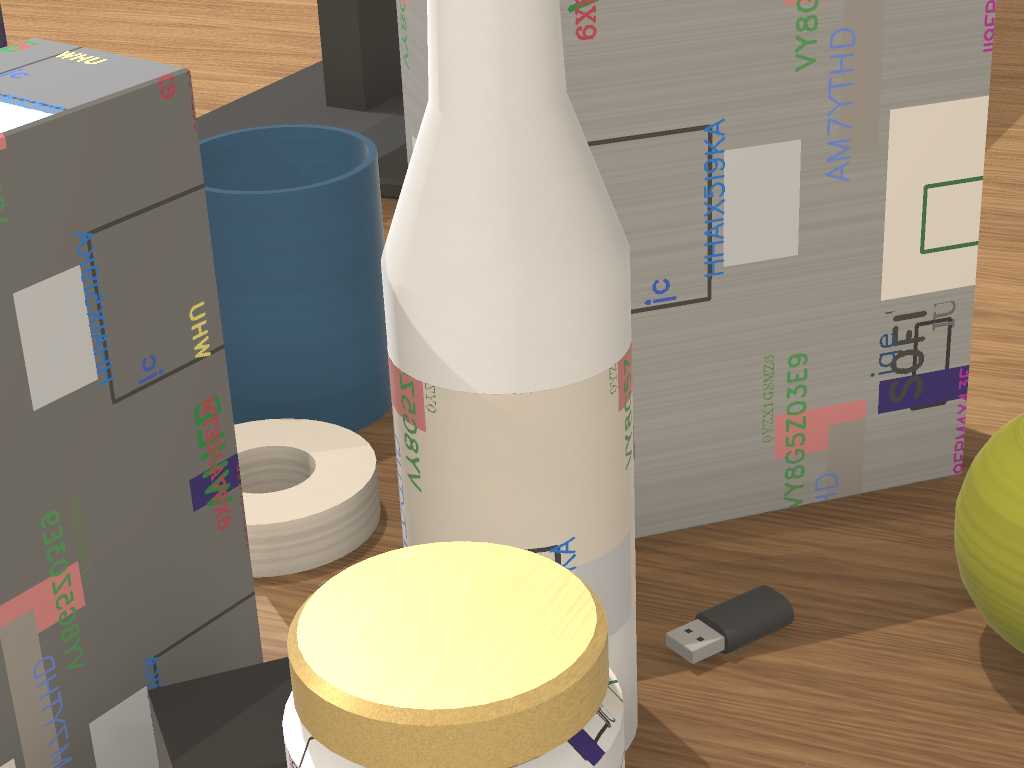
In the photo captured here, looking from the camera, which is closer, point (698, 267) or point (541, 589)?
point (541, 589)

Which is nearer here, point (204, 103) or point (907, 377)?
point (907, 377)

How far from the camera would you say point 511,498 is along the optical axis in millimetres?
442

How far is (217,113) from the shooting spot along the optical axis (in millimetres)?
975

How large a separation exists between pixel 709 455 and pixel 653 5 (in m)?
0.147

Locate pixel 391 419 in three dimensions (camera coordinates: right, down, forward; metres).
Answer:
(-0.044, 0.013, 0.673)

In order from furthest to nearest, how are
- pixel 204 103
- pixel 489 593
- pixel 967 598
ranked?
pixel 204 103 > pixel 967 598 > pixel 489 593

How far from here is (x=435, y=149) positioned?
0.422 meters

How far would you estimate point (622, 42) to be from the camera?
1.699 ft

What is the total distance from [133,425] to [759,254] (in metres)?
0.203

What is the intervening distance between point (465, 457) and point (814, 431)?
18.7 cm

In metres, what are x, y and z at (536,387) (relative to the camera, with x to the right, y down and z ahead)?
(0.006, 0.001, 0.430)

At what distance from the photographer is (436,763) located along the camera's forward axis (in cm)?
32.2

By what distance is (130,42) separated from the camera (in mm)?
1144

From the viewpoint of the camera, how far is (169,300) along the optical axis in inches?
17.93

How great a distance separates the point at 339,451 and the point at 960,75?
230 millimetres

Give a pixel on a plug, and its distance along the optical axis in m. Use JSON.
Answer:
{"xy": [732, 624], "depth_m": 0.529}

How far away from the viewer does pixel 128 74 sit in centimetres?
44.0
